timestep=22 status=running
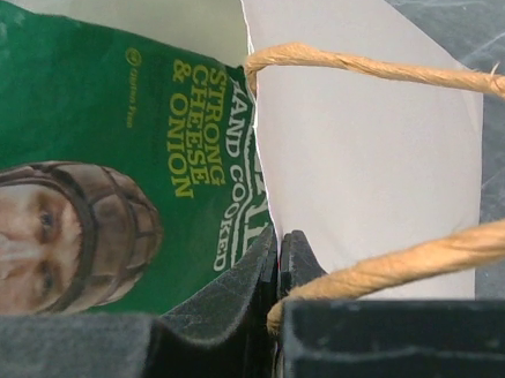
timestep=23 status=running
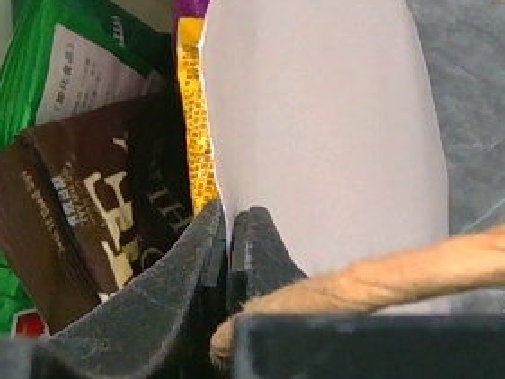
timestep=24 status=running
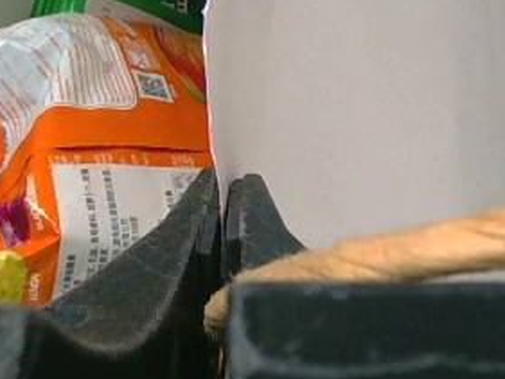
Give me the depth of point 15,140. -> 22.3 cm
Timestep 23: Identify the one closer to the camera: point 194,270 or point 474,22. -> point 194,270
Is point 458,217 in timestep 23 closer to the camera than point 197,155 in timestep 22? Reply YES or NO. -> NO
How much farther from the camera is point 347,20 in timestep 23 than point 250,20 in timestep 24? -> 5.7 cm
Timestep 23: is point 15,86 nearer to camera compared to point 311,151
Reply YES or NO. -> NO
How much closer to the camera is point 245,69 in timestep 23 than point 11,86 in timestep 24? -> 5.8 cm
